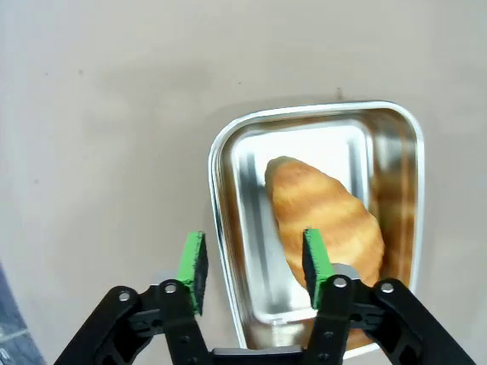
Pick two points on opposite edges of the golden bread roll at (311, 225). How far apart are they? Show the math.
Physical size ≈ 6.2 cm
Edges: (279, 234), (366, 210)
Apparent size = √((366 − 279)² + (234 − 210)²) = 90 px
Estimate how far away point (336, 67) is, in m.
0.215
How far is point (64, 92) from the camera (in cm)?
19.0
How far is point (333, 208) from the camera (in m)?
0.191
